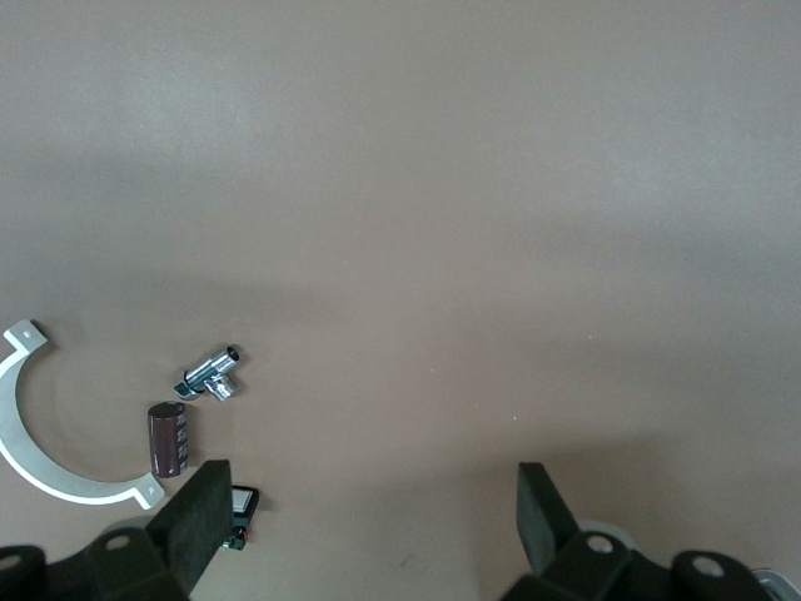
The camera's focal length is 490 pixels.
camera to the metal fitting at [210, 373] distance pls 40.7cm
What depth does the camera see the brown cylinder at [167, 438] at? 42.0cm
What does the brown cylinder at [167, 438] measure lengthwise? 6.7cm
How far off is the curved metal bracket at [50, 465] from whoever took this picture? 45.6cm
